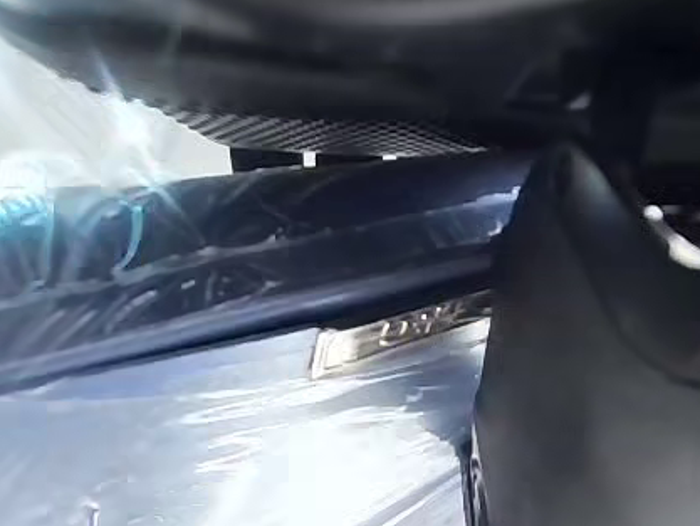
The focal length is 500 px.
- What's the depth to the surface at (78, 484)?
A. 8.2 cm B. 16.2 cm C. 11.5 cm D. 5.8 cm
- A
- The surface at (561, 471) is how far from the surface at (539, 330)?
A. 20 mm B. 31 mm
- A
